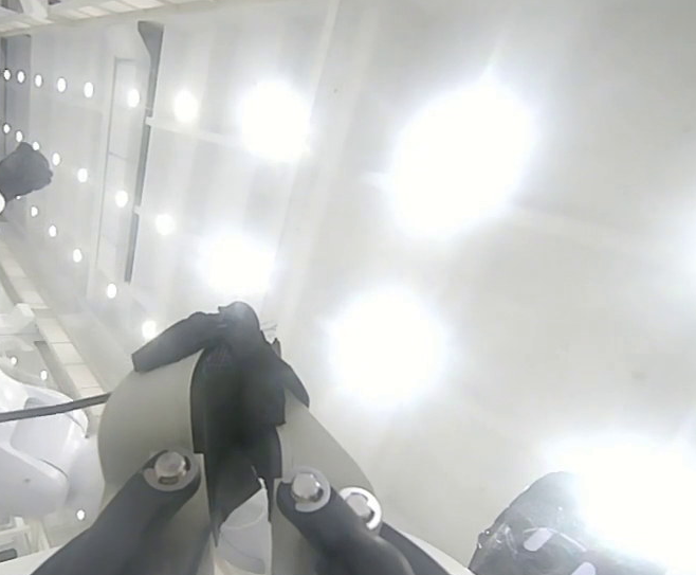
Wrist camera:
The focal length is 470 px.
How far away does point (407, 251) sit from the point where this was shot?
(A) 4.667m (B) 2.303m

(A)

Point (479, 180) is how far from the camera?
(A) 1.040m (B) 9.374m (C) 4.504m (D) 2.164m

(C)

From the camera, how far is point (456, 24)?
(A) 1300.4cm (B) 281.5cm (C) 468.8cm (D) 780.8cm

(C)

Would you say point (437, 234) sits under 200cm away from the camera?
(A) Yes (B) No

(B)

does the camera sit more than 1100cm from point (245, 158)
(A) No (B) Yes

(A)

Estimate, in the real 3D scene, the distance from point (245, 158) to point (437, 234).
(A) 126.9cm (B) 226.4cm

(B)

